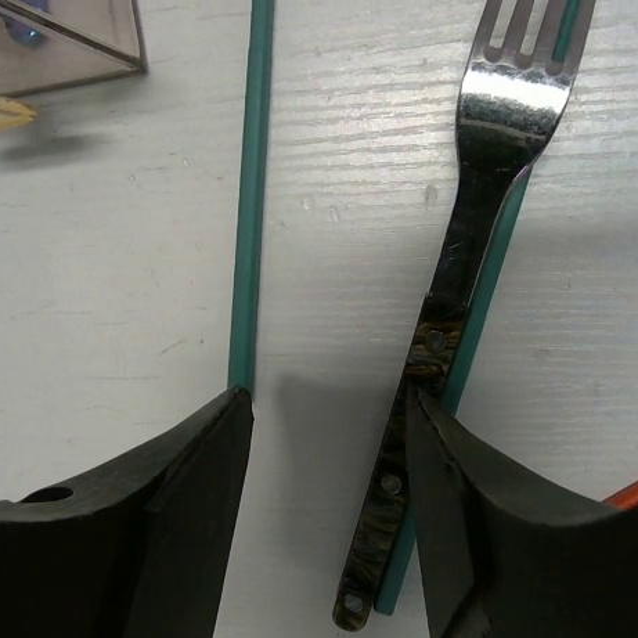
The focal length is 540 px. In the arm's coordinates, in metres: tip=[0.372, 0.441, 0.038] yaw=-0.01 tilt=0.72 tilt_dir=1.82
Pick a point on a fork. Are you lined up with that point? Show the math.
Fork: pixel (514, 90)
Spot straight below the gripper: (342, 383)
Error right in the picture: about 0.044 m
Error up in the picture: about 0.078 m
Picture right, in the arm's axes = (cos(yaw), sin(yaw)) = (cos(-0.01), sin(-0.01)) = (1.000, -0.010)
Picture up, in the arm's axes = (-sin(yaw), cos(yaw)) = (0.010, 1.000)
Move = error right * picture right + error up * picture up = 0.044 * (1.000, -0.010) + 0.078 * (0.010, 1.000) = (0.045, 0.078) m
New position = tip + move = (0.372, 0.441) + (0.045, 0.078) = (0.417, 0.519) m
Distance to move = sqrt(0.045^2 + 0.078^2) = 0.090 m
Lined up (within 0.02 m)? 0.090 >= 0.02, so no
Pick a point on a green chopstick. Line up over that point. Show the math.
Green chopstick: pixel (253, 169)
Spot straight below the gripper: (342, 383)
Error right in the picture: about -0.026 m
Error up in the picture: about 0.063 m
Picture right, in the arm's axes = (cos(yaw), sin(yaw)) = (cos(-0.01), sin(-0.01)) = (1.000, -0.010)
Picture up, in the arm's axes = (-sin(yaw), cos(yaw)) = (0.010, 1.000)
Move = error right * picture right + error up * picture up = -0.026 * (1.000, -0.010) + 0.063 * (0.010, 1.000) = (-0.025, 0.063) m
New position = tip + move = (0.372, 0.441) + (-0.025, 0.063) = (0.347, 0.504) m
Distance to move = sqrt((-0.025)^2 + 0.063^2) = 0.068 m
Lined up before the move (within 0.02 m)? 0.068 >= 0.02, so no
